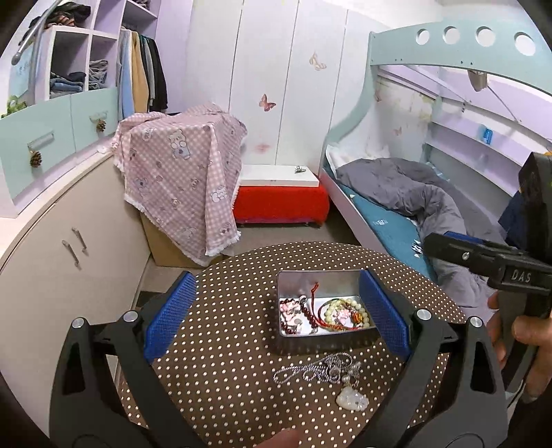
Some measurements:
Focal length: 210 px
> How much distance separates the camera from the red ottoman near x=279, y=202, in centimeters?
148.1 centimeters
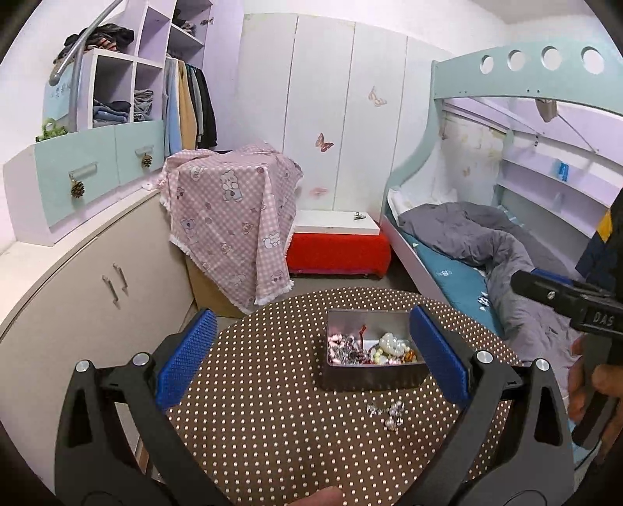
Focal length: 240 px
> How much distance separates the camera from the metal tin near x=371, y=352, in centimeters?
33.4 centimeters
